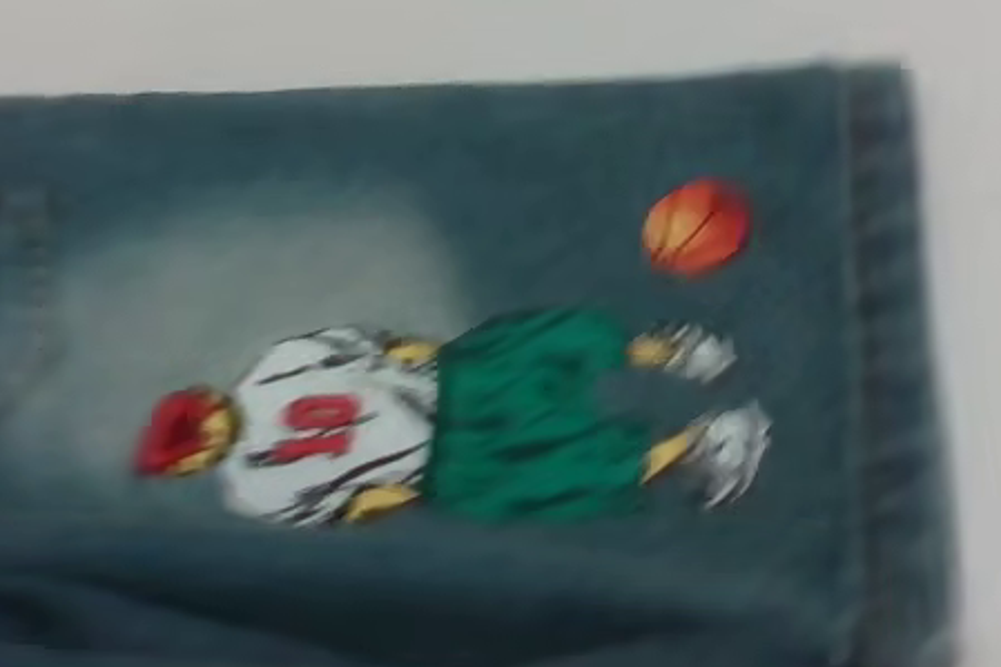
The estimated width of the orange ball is 28 millimetres.
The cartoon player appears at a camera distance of 349 millimetres.
